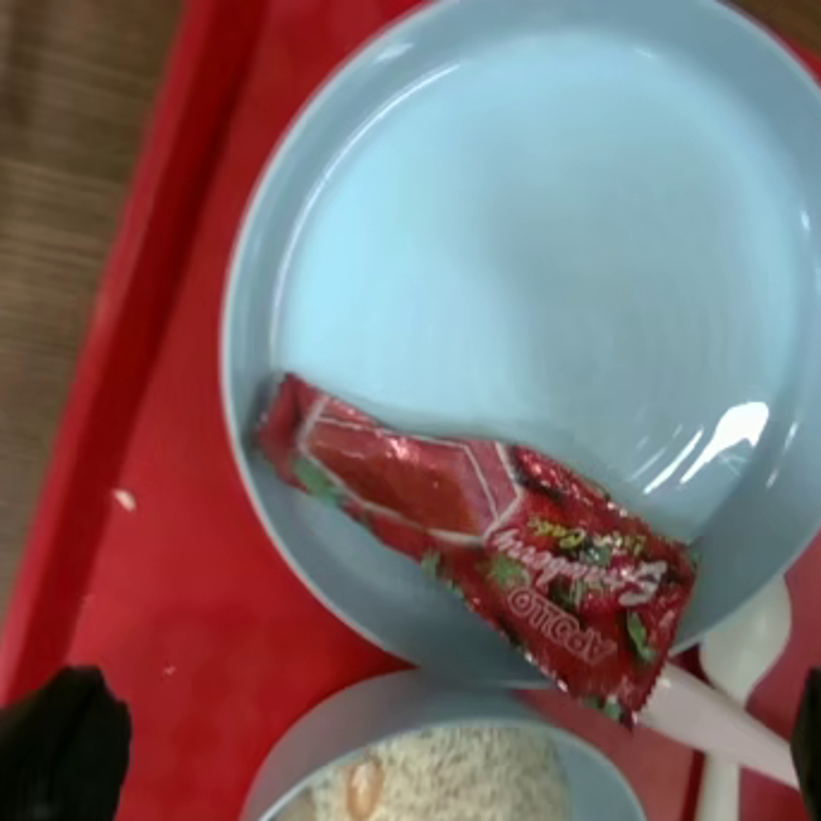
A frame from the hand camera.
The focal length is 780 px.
In the left-right direction, the red wrapper at pixel [484, 539] is displaced from the claw by 0.7cm to the right.
The axial distance from the jaws to the red wrapper at pixel [484, 539] is 10.0cm.
